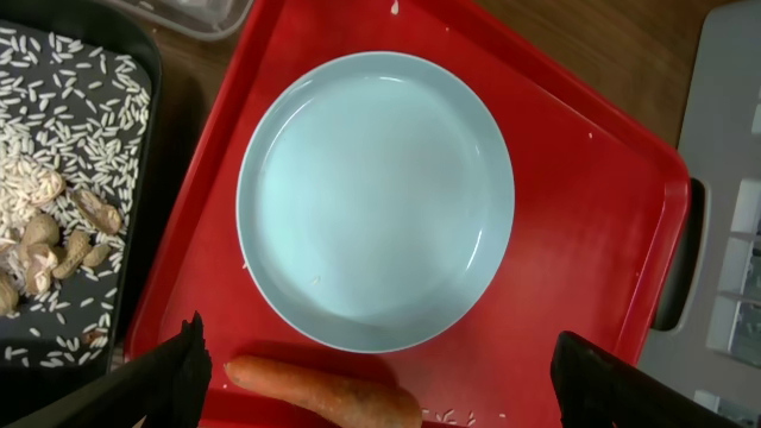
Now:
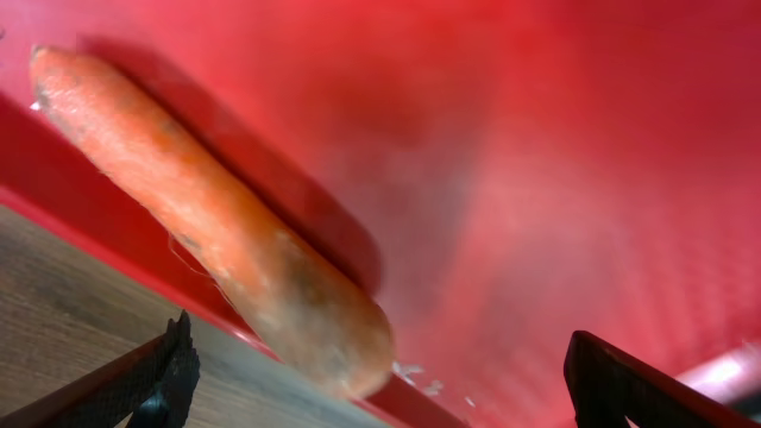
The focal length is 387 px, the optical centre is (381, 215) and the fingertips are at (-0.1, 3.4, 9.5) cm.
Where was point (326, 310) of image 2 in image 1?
[370, 400]
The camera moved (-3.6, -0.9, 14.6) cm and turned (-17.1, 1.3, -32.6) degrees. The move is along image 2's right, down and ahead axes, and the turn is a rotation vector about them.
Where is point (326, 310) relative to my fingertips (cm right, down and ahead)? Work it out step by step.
In image 1: (370, 400)
Lens distortion: small
Without the rotation = (370, 400) rotated by (17.1, -1.3, 32.6) degrees = (303, 245)
Shift in y = 245 - 310 = -65 px
Pixels from centre = 245 - 215 = 30 px
Depth = (focal length * move down - pixels from centre * move ahead) / shift = (387 * (-0.9) - 30 * 14.6) / (-65) = (-348.3 - 438) / (-65) = -786.3 / (-65) = 12.1 cm
Right of the camera = (x - centre x) * depth / focal length = (326 - 381) * 12.1 / 387 = -1.7 cm
Down from the camera = (y - centre y) * depth / focal length = (310 - 215) * 12.1 / 387 = 3.0 cm
Offset = (right, down, depth) - fingertips = (-1.7, 3.0, 12.1) - (-0.1, 3.4, 9.5) = (-1.6, -0.4, 2.6) cm
Would the fingertips close on that exact spot? no
